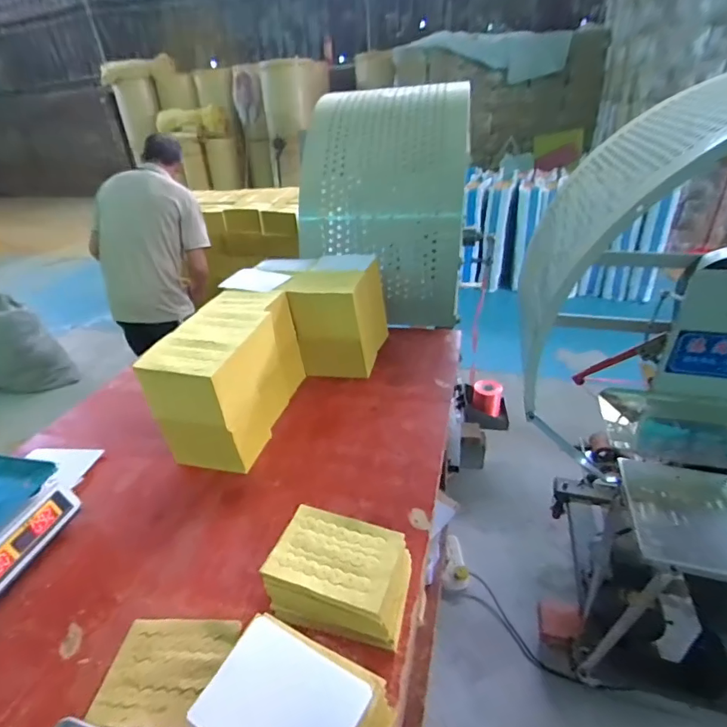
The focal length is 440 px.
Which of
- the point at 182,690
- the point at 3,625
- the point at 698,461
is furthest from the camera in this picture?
the point at 698,461

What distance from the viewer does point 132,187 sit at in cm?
160.6

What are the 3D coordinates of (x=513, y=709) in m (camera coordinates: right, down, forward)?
(0.413, 0.958, 1.187)

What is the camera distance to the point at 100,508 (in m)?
0.749

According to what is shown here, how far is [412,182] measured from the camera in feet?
3.758

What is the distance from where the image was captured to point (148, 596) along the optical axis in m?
0.615

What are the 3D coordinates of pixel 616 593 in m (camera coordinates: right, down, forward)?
(0.653, 0.596, 1.130)

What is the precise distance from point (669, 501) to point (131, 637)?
1200 millimetres

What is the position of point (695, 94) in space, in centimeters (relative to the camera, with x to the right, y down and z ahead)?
(58.1, -47.2, 80.0)

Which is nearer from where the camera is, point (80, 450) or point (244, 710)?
point (244, 710)

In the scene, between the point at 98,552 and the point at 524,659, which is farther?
the point at 524,659

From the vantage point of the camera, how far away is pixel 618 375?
1.282m

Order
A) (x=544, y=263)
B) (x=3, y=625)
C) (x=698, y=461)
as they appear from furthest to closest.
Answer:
(x=698, y=461) → (x=544, y=263) → (x=3, y=625)

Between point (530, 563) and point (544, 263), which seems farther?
point (530, 563)

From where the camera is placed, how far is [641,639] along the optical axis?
1.096 meters

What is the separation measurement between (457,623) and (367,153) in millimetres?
1419

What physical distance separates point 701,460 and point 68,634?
53.17 inches

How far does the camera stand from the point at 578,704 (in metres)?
1.221

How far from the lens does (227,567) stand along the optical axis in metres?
0.647

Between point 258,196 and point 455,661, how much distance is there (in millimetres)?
2140

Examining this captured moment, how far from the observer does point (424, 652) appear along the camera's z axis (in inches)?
39.40

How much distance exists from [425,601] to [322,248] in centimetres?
97.5

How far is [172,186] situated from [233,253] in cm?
47.7
